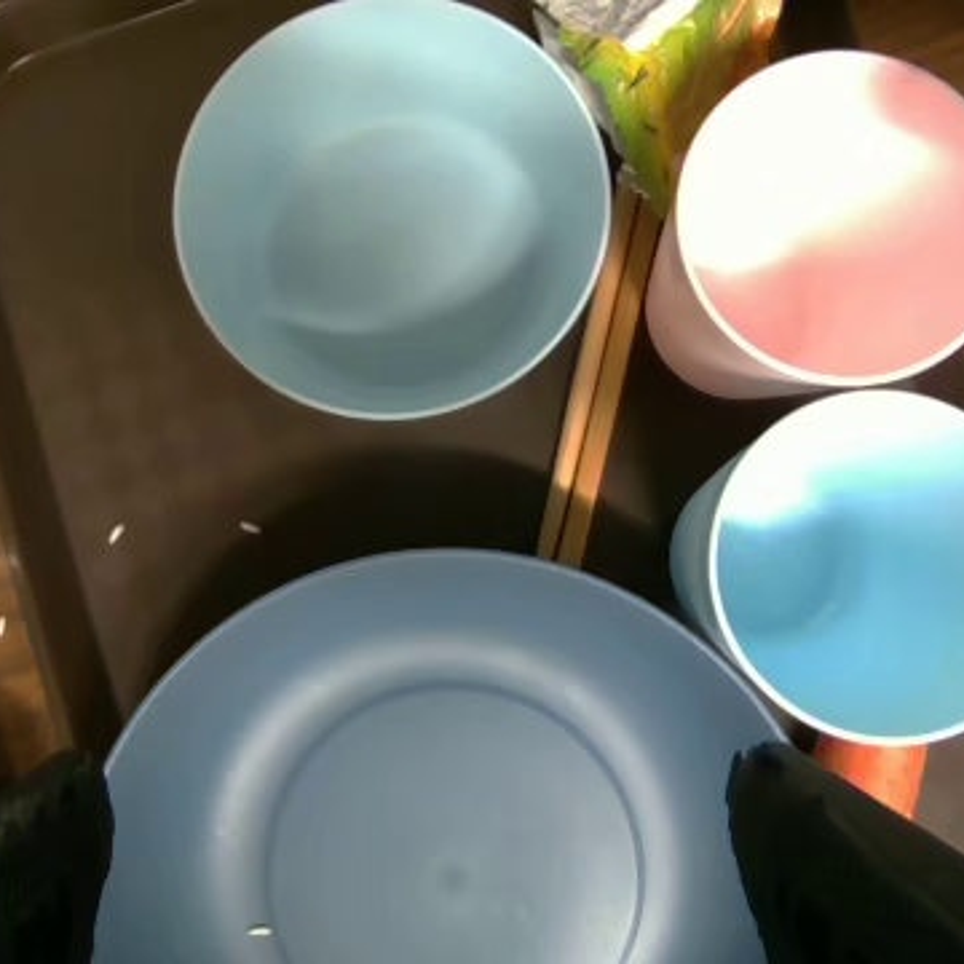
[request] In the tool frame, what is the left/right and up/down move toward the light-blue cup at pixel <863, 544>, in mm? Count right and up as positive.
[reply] 129, -54
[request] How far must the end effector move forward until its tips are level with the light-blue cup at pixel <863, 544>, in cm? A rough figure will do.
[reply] 15
